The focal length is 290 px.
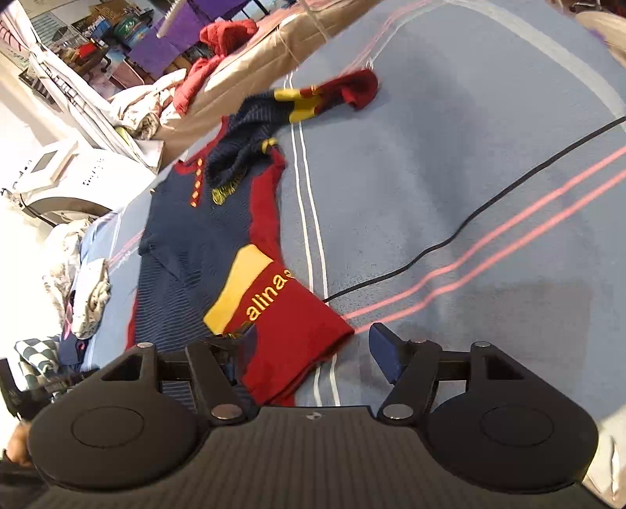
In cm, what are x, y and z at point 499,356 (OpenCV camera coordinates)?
(5.7, 3.2, 7.4)

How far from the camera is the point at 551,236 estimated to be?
0.14 meters

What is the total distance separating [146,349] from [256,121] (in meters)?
0.39

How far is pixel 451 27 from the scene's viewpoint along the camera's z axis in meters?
0.24

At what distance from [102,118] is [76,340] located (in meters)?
1.11

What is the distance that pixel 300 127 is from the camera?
14.50 inches

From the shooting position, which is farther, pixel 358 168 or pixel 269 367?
pixel 358 168

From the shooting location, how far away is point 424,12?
0.28m

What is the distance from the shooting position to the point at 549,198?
14.8cm

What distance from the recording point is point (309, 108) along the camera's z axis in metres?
0.36

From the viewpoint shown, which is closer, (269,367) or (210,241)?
(269,367)

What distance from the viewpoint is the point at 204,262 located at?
1.078 ft

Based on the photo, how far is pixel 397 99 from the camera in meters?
0.28

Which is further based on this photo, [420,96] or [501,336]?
[420,96]

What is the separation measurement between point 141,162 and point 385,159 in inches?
53.80

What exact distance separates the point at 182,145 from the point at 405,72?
4.265 feet

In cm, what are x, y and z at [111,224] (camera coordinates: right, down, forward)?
(-64.7, -9.2, 75.1)

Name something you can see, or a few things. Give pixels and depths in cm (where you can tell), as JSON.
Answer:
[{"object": "red sleeve cuff", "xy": [289, 337], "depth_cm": 22.4}, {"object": "black cable", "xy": [470, 219]}]
